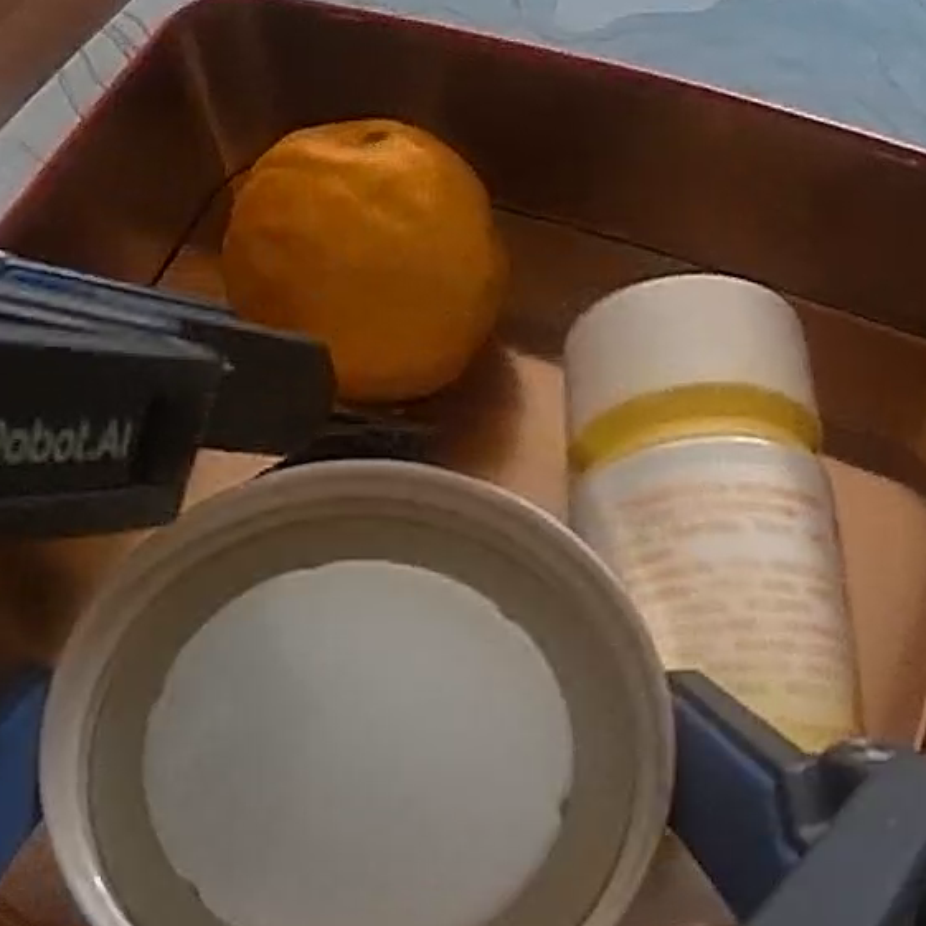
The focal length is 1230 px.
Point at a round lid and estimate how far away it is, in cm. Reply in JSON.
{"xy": [355, 740], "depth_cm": 12.6}
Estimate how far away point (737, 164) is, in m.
0.22
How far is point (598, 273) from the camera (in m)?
0.26
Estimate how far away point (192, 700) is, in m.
0.13
